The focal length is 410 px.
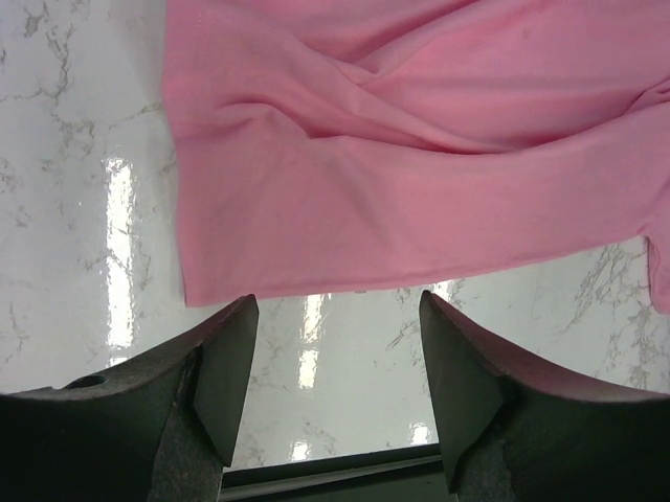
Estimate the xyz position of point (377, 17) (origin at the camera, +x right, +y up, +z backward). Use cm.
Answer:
(2.4, 15.3, -26.4)

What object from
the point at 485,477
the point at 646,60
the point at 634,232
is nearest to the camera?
the point at 485,477

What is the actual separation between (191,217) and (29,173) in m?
0.09

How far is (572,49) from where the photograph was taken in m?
0.32

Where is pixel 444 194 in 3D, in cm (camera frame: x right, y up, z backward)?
(7.8, 4.4, -30.7)

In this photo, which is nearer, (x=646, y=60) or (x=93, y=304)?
(x=93, y=304)

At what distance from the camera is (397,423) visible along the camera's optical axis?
1.106ft

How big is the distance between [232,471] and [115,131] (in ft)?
0.80

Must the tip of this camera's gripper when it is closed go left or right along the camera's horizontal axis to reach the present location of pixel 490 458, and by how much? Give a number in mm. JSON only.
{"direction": "right", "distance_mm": 31}

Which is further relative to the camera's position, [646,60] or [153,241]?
[646,60]

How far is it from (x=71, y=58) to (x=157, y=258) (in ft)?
0.38

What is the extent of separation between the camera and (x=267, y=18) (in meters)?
0.24

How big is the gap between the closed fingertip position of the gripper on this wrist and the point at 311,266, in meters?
0.14

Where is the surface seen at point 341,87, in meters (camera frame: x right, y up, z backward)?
(0.001, 0.107, -0.265)

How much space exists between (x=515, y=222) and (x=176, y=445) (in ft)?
1.04

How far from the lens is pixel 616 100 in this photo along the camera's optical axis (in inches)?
13.62

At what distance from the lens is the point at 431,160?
0.30m

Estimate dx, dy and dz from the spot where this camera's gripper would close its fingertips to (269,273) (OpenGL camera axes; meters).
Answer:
(-0.046, 0.005, -0.125)

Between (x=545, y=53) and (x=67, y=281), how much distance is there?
0.37 m

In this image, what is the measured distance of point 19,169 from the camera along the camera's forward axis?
0.711ft

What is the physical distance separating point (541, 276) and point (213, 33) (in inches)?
12.39

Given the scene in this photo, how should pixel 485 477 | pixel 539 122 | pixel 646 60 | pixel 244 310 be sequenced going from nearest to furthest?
pixel 485 477
pixel 244 310
pixel 539 122
pixel 646 60

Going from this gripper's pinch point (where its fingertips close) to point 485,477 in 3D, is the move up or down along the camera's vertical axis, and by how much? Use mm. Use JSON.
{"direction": "down", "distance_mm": 28}

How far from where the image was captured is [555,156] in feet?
1.10

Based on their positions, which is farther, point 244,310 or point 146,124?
point 146,124

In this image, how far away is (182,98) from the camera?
0.24 meters

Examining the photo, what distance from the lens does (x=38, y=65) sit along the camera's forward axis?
21.1 centimetres
